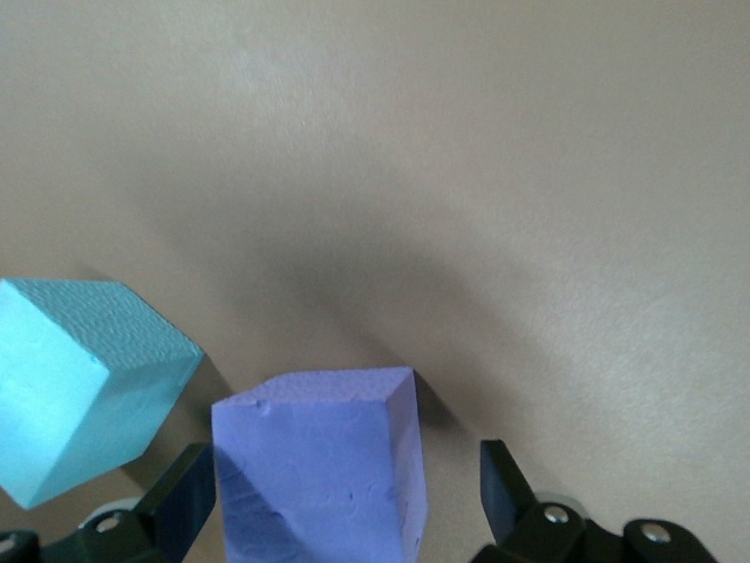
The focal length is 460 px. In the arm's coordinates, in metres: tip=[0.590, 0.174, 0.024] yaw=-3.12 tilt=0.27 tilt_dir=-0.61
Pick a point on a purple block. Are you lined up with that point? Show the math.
Purple block: at (316, 463)
Spot straight below the gripper: (348, 448)
Error right in the picture ≈ 0.000 m
Error up in the picture ≈ 0.005 m, after correcting for the viewing angle (in raw pixels, the point is below the landing spot)
Picture right, in the arm's axes = (cos(yaw), sin(yaw)) = (cos(-3.12), sin(-3.12)) = (-1.000, -0.022)
Picture up, in the arm's axes = (-sin(yaw), cos(yaw)) = (0.022, -1.000)
Move = error right × picture right + error up × picture up = 0.000 × (-1.000, -0.022) + 0.005 × (0.022, -1.000) = (0.000, -0.005) m
Target = tip + move = (0.590, 0.174) + (0.000, -0.005) = (0.590, 0.169) m
Distance to move = √(0.000² + (-0.005)²) = 0.005 m
Lined up (within 0.02 m)? 0.005 < 0.02, so yes
